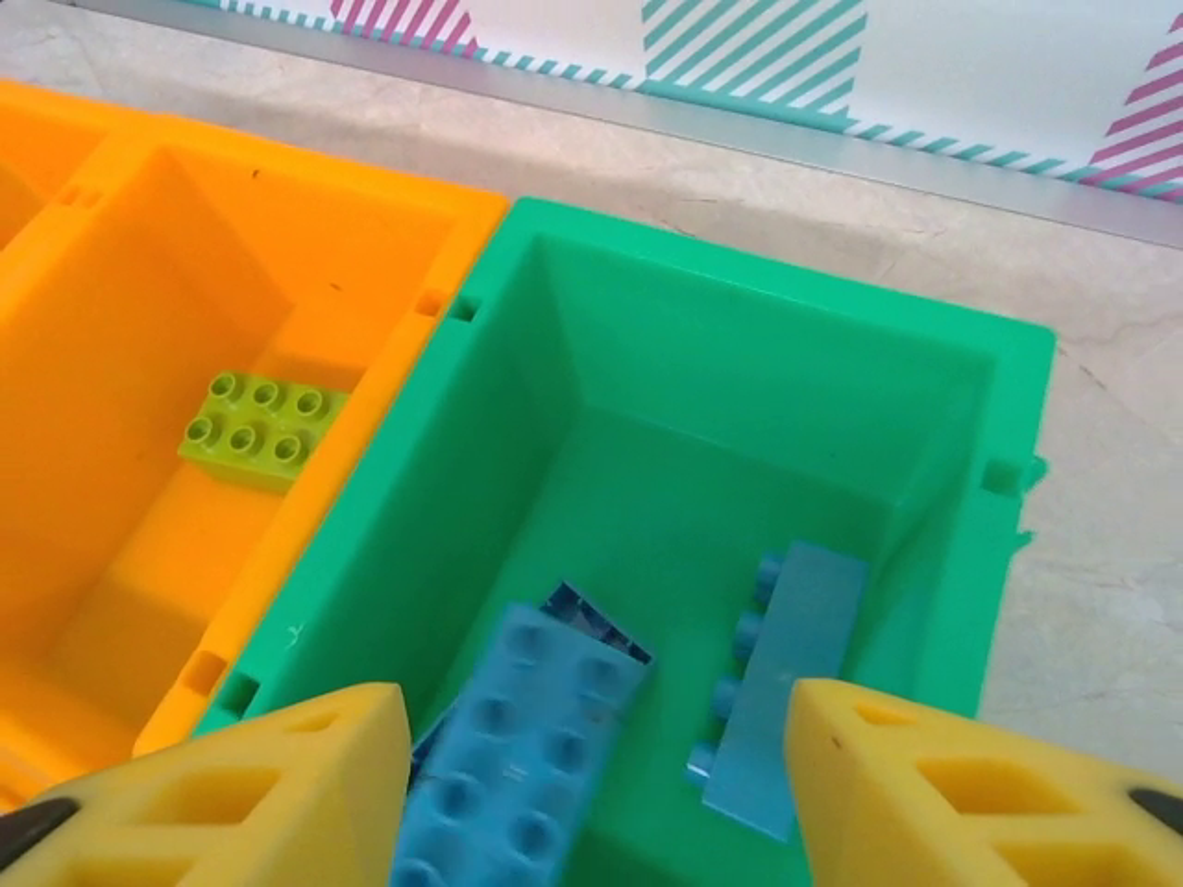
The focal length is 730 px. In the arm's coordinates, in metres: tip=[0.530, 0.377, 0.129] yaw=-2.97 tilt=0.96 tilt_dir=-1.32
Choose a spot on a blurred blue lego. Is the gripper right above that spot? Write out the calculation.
Blurred blue lego: at (511, 751)
Spot straight below the gripper: (642, 779)
Error right in the picture ≈ -0.024 m
Error up in the picture ≈ 0.002 m
Picture right, in the arm's axes = (cos(yaw), sin(yaw)) = (cos(-2.97), sin(-2.97)) = (-0.985, -0.171)
Picture up, in the arm's axes = (-sin(yaw), cos(yaw)) = (0.171, -0.985)
Move = error right × picture right + error up × picture up = -0.024 × (-0.985, -0.171) + 0.002 × (0.171, -0.985) = (0.024, 0.002) m
Target = tip + move = (0.530, 0.377) + (0.024, 0.002) = (0.554, 0.379) m
Distance to move = √(0.024² + 0.002²) = 0.024 m
Lined up (within 0.02 m)? 0.024 ≥ 0.02, so no
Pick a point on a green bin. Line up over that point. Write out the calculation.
Green bin: at (740, 278)
Spot straight below the gripper: (642, 779)
Error right in the picture ≈ 0.030 m
Error up in the picture ≈ 0.091 m
Picture right, in the arm's axes = (cos(yaw), sin(yaw)) = (cos(-2.97), sin(-2.97)) = (-0.985, -0.171)
Picture up, in the arm's axes = (-sin(yaw), cos(yaw)) = (0.171, -0.985)
Move = error right × picture right + error up × picture up = 0.030 × (-0.985, -0.171) + 0.091 × (0.171, -0.985) = (-0.014, -0.095) m
Target = tip + move = (0.530, 0.377) + (-0.014, -0.095) = (0.516, 0.282) m
Distance to move = √((-0.014)² + (-0.095)²) = 0.096 m
Lined up before the move (within 0.02 m)? 0.096 ≥ 0.02, so no
